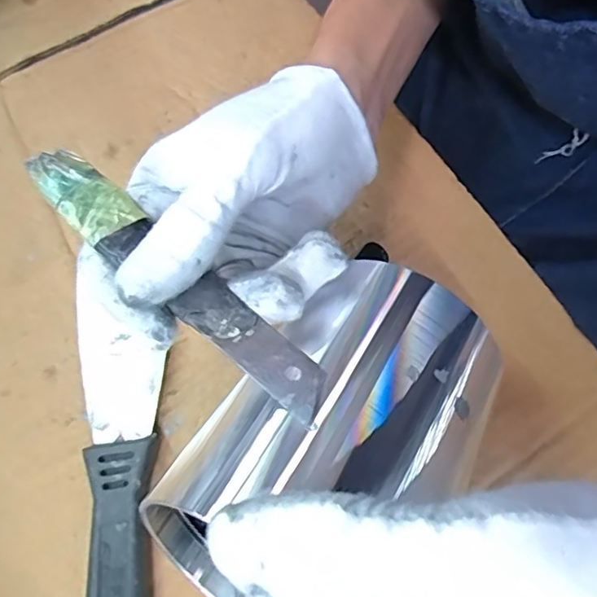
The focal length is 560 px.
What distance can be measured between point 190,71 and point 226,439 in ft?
0.81

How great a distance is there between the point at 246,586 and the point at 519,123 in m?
0.32

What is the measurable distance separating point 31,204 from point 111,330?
10.1 centimetres

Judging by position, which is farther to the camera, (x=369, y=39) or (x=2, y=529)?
(x=2, y=529)

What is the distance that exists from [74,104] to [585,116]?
29.7 cm

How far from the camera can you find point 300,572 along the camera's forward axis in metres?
0.14

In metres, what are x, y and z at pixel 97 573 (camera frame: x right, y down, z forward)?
(-0.081, 0.107, 0.259)

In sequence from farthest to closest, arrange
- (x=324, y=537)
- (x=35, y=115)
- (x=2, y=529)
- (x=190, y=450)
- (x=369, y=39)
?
(x=35, y=115) → (x=2, y=529) → (x=369, y=39) → (x=190, y=450) → (x=324, y=537)

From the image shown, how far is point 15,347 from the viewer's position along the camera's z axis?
30.3 centimetres

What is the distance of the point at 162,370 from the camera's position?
0.29m

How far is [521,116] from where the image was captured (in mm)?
356

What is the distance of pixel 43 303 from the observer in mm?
308

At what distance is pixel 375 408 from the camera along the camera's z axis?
20.2cm

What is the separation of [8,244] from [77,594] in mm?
176

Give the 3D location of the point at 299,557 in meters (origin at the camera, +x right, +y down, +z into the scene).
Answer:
(0.001, 0.055, 0.139)

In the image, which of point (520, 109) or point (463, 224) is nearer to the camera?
point (463, 224)

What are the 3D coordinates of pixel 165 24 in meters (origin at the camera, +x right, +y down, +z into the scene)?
(-0.090, -0.188, 0.357)

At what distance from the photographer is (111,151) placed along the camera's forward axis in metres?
0.33

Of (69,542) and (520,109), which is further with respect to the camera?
(520,109)

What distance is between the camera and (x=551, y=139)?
334 millimetres

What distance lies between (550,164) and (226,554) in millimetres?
306

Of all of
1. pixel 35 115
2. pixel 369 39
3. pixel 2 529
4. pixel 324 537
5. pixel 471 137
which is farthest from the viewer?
pixel 471 137

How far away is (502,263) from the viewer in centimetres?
29.3
